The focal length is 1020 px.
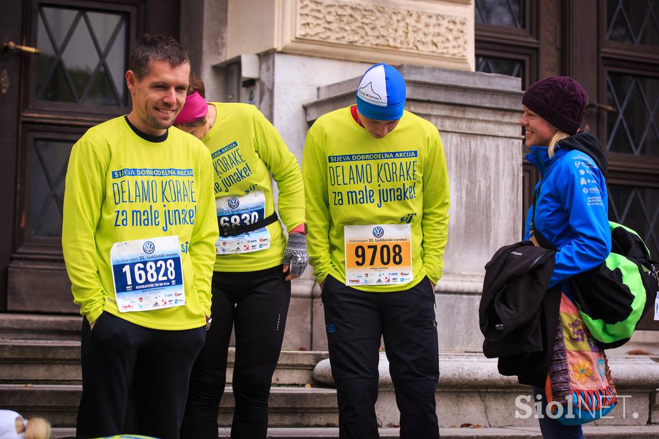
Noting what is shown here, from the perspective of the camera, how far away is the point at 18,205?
7387 mm

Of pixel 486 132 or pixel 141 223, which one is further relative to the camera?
pixel 486 132

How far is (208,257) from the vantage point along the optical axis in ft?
13.5

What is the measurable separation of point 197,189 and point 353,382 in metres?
1.18

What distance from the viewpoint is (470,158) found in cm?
693

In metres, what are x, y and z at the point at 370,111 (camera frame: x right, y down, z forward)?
(0.19, -0.49, 4.63)

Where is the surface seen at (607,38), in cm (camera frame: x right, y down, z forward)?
(251, -163, 915)

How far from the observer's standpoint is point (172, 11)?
784 centimetres

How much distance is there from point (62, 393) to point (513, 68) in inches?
200

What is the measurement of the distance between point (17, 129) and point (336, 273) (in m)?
3.57

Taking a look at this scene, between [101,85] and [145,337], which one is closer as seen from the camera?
[145,337]

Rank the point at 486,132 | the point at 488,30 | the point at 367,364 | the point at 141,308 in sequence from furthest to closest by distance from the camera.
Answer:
1. the point at 488,30
2. the point at 486,132
3. the point at 367,364
4. the point at 141,308

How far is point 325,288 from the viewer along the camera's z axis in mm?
4836

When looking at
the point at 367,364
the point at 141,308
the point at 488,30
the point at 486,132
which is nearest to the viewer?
the point at 141,308

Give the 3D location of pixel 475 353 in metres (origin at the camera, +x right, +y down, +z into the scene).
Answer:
(0.96, 0.88, 6.65)

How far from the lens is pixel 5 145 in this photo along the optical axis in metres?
7.35

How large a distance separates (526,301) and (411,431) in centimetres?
89

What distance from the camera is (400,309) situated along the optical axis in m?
4.72

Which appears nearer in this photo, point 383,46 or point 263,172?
point 263,172

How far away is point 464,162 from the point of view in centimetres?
691

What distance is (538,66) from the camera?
8.88 m

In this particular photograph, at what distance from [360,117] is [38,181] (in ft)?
11.6

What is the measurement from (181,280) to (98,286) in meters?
0.33
